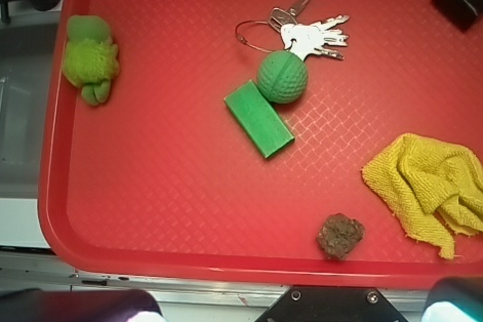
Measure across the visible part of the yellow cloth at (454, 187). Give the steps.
True size ≈ 8.2 cm
Opposite edges: (409, 237), (479, 160)
Size in the image = √((479 - 409)² + (237 - 160)²) = 104 px
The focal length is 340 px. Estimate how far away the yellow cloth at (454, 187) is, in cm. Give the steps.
Distance = focal length · true size / size in the image = 340 · 8.2 / 104 = 26.8 cm
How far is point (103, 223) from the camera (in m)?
0.284
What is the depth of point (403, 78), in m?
0.292
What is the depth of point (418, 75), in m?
0.292
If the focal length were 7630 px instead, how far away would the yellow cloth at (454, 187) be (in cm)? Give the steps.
Distance = focal length · true size / size in the image = 7630 · 8.2 / 104 = 601.6 cm
